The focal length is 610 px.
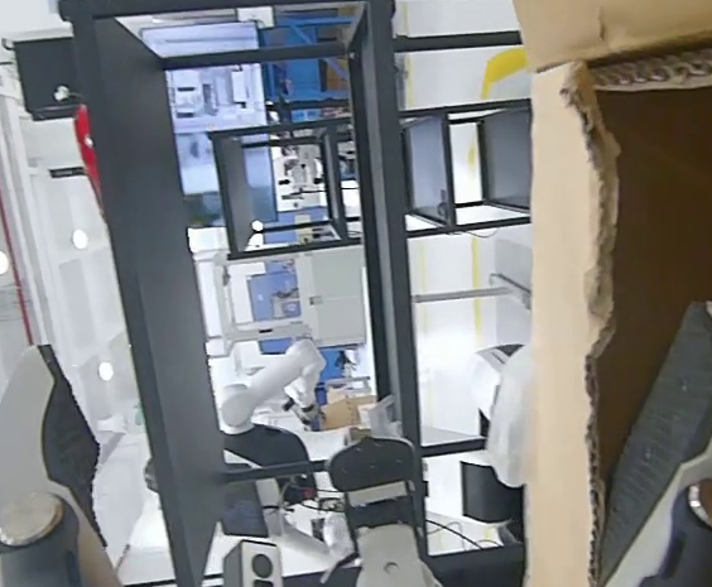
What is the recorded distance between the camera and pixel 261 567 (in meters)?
0.420

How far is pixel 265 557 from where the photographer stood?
429 mm

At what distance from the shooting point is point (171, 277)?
35.06 inches

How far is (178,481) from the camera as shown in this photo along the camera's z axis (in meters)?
0.825
